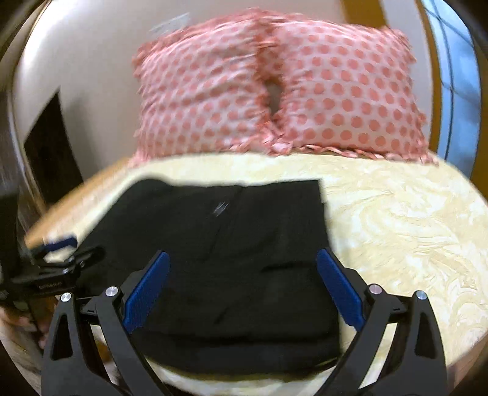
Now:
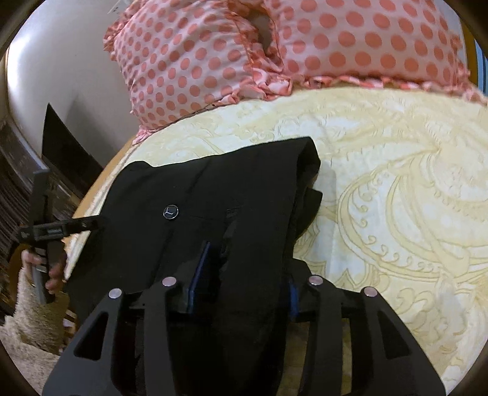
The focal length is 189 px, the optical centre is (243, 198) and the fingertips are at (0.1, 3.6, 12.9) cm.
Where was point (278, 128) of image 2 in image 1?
[284, 176]
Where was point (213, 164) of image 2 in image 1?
[246, 191]
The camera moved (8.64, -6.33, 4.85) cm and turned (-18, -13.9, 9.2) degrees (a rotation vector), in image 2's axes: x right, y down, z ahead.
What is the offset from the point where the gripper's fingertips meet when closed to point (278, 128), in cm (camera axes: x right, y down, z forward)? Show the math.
Match in image 1: (284, 176)
Lens distortion: small
With the camera's turn undone = (284, 176) rotated by (18, 13.9, -9.2) degrees = (333, 94)
Shift in x = 333 - 278 = 55 px
Pixels from centre = 333 - 243 = 90 px
Depth = (focal length · move right - pixels from centre · move ahead) / shift = (189 · 8.64 - 90 · 4.85) / 55 = (1632.96 - 436.5) / 55 = 1196.46 / 55 = 21.8 cm
Right of the camera ≈ 4.2 cm
Down from the camera ≈ -8.7 cm
Offset = (right, down, depth) - fingertips = (4.2, -8.7, 21.8) - (0.1, 3.6, 12.9) = (4.1, -12.3, 8.9) cm
If I closed now, would that point be between the fingertips? no
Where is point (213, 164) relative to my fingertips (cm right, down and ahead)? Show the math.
Match in image 1: (246, 191)
Lens distortion: small
With the camera's turn undone = (246, 191) rotated by (18, 13.9, -9.2) degrees = (288, 123)
Shift in x = 288 - 213 = 75 px
Pixels from centre = 288 - 243 = 45 px
Depth = (focal length · move right - pixels from centre · move ahead) / shift = (189 · 8.64 - 45 · 4.85) / 75 = (1632.96 - 218.25) / 75 = 1414.71 / 75 = 18.9 cm
Right of the camera ≈ -3.1 cm
Down from the camera ≈ -3.5 cm
Offset = (right, down, depth) - fingertips = (-3.1, -3.5, 18.9) - (0.1, 3.6, 12.9) = (-3.2, -7.1, 6.0) cm
If I closed now, would that point be between the fingertips? no
